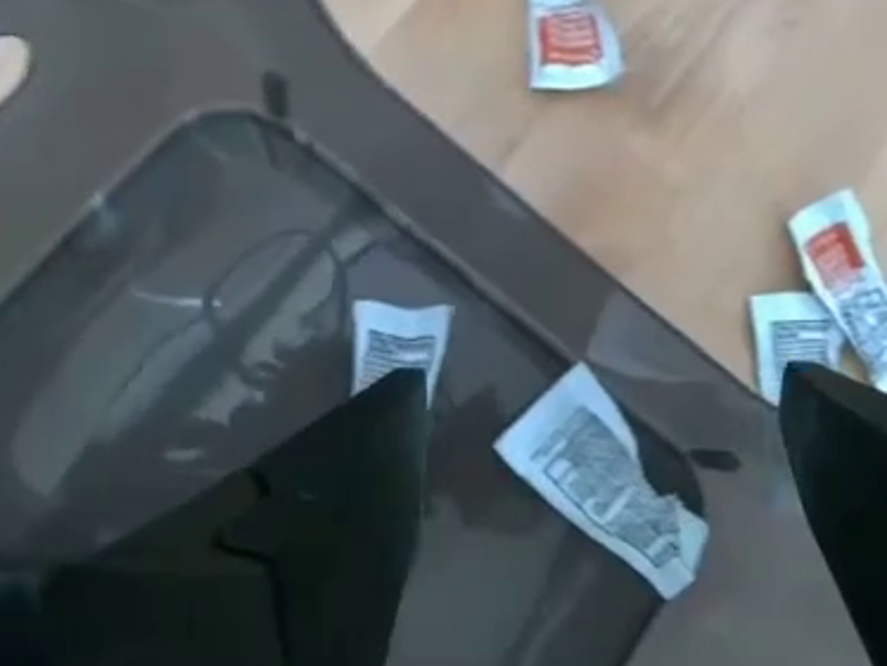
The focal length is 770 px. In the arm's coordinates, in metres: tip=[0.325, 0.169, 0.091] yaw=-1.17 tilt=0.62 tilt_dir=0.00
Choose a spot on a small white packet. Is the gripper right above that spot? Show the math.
Small white packet: pixel (565, 446)
Where the gripper would land: (472, 407)
Error right in the picture: about 0.024 m
Error up in the picture: about -0.010 m
Picture right, in the arm's axes = (cos(yaw), sin(yaw)) = (cos(-1.17), sin(-1.17)) = (0.390, -0.921)
Picture up, in the arm's axes = (-sin(yaw), cos(yaw)) = (0.921, 0.390)
Move = error right * picture right + error up * picture up = 0.024 * (0.390, -0.921) + (-0.010) * (0.921, 0.390) = (0.000, -0.026) m
Goal = tip + move = (0.325, 0.169) + (0.000, -0.026) = (0.325, 0.143) m
Distance to move = sqrt(0.000^2 + (-0.026)^2) = 0.026 m
Lined up (within 0.02 m)? 0.026 >= 0.02, so no
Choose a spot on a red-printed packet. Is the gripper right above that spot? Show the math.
Red-printed packet: pixel (577, 48)
Where the gripper would land: (472, 407)
Error right in the picture: about 0.028 m
Error up in the picture: about 0.099 m
Picture right, in the arm's axes = (cos(yaw), sin(yaw)) = (cos(-1.17), sin(-1.17)) = (0.390, -0.921)
Picture up, in the arm's axes = (-sin(yaw), cos(yaw)) = (0.921, 0.390)
Move = error right * picture right + error up * picture up = 0.028 * (0.390, -0.921) + 0.099 * (0.921, 0.390) = (0.102, 0.013) m
Goal = tip + move = (0.325, 0.169) + (0.102, 0.013) = (0.427, 0.182) m
Distance to move = sqrt(0.102^2 + 0.013^2) = 0.103 m
Lined up (within 0.02 m)? 0.103 >= 0.02, so no
